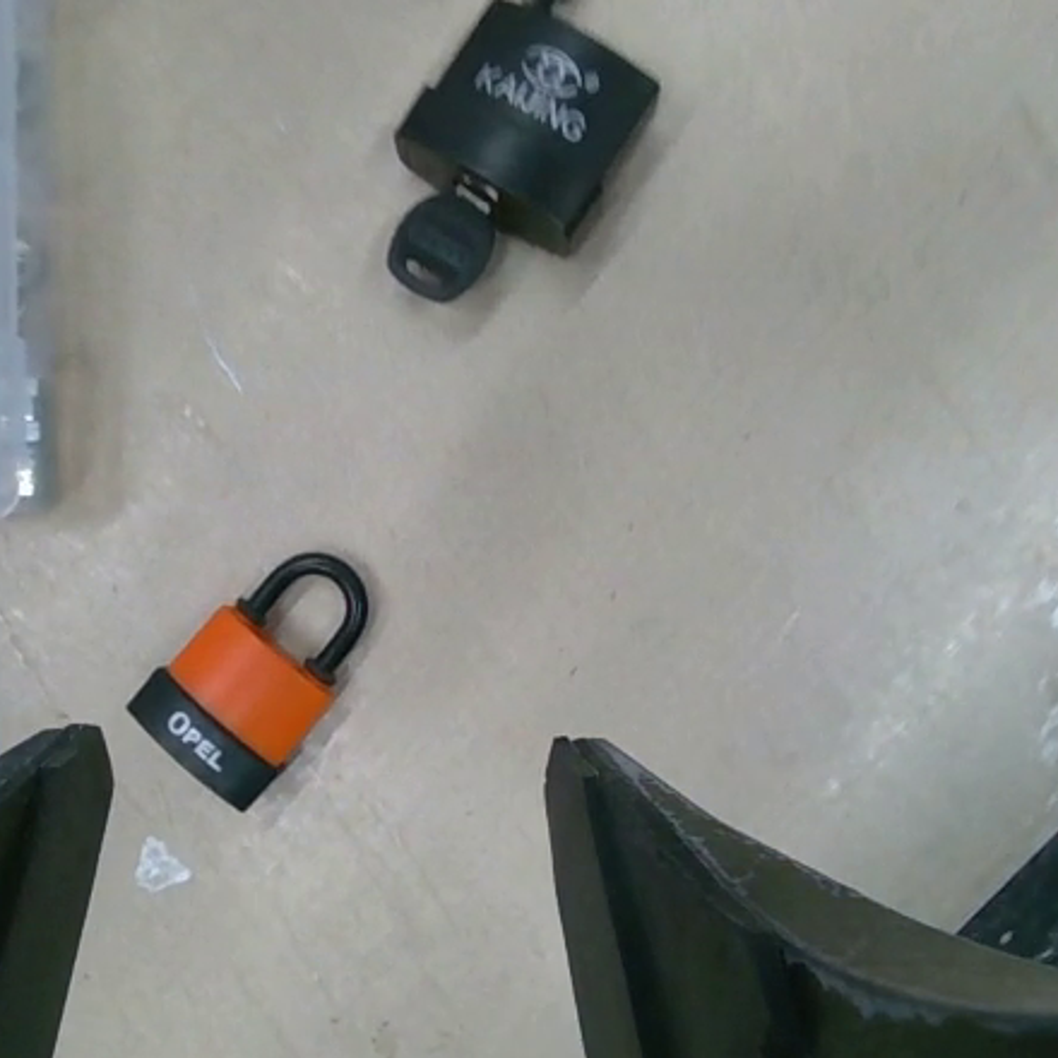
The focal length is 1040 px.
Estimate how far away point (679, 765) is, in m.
0.293
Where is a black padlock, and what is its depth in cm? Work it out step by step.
Location: (522, 131)
Edge pixels: (416, 101), (590, 217)
Span in the image = √((590 − 416)² + (217 − 101)²) = 209 px
Physical span ≈ 5.6 cm
Distance from the camera = focal length × physical span ÷ span in the image = 1040 × 5.6 ÷ 209 = 27.9 cm
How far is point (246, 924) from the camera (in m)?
0.312
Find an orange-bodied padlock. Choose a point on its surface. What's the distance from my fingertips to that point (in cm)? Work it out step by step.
Where the fingertips would meet: pixel (323, 756), depth ≈ 14.8 cm
Orange-bodied padlock: pixel (232, 703), depth ≈ 28.7 cm
Ahead = object depth − fingertip depth = 28.7 − 14.8 = 13.9 cm
Right of the fingertips ≈ -3.3 cm
Down from the fingertips ≈ 0.8 cm
Distance = √(ahead² + right² + down²) = √(13.9² + (-3.3)² + 0.8²) = 14.3 cm
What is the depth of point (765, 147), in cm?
28.4
